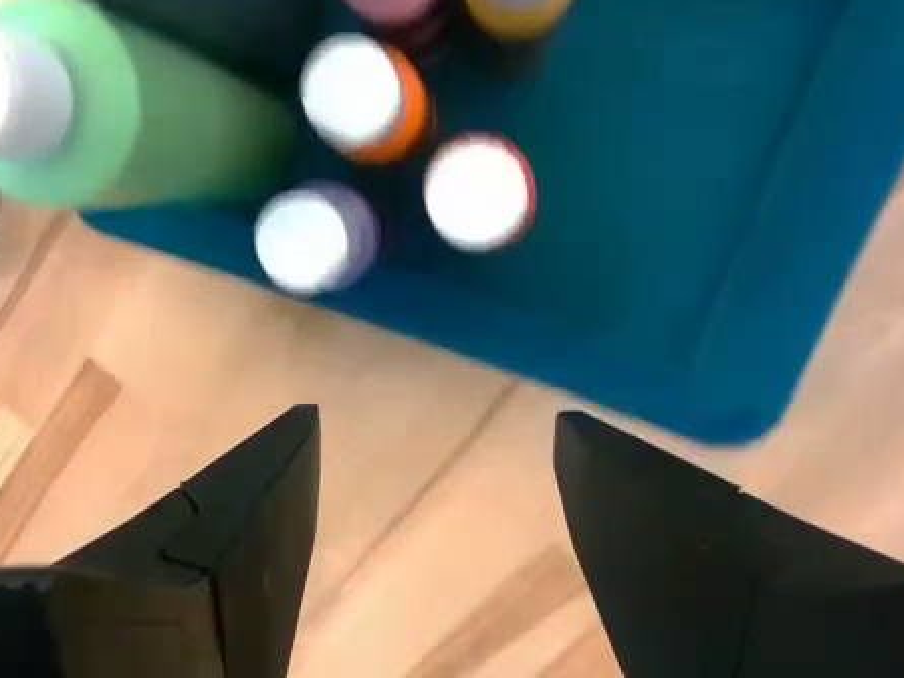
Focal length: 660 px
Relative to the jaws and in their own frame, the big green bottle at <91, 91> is 3 inches left, 2 inches up and 2 inches forward.
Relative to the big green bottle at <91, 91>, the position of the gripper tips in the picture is lower.
